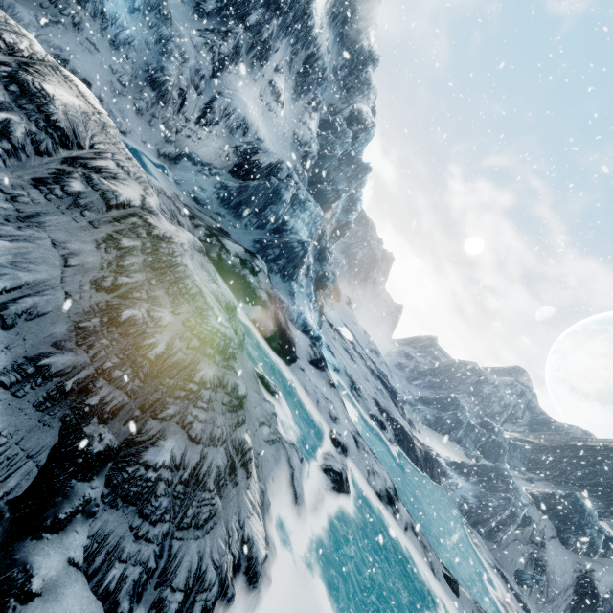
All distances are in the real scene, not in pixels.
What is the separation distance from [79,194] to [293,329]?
32.1 ft

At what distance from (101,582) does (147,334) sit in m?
2.14

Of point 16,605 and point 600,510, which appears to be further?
point 600,510

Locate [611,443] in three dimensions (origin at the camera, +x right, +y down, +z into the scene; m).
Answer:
(47.74, 21.51, 47.97)

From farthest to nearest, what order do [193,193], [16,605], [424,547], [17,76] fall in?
[193,193] → [424,547] → [17,76] → [16,605]

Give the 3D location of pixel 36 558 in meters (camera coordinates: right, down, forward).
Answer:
(-1.95, 1.83, 2.22)

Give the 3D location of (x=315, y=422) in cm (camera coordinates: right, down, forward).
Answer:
(30, 378, 995)

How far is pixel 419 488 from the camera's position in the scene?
62.3 feet

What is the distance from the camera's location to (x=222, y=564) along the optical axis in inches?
133

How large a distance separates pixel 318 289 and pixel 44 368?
18.2 meters

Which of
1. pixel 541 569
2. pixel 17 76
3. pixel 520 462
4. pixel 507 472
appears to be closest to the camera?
pixel 17 76

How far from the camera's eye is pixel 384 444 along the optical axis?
17.5 metres

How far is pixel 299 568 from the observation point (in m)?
4.81

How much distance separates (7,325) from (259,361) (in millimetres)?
7058

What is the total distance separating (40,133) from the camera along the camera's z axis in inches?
165

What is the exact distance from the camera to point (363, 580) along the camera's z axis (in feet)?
21.7

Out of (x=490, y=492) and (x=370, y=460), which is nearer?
(x=370, y=460)

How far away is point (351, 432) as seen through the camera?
37.1ft

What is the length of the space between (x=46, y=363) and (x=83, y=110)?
4.59 m

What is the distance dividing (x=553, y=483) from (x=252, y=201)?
52987mm

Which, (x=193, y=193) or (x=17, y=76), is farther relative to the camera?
(x=193, y=193)

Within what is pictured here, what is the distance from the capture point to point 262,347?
10203 millimetres

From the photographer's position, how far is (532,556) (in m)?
27.0
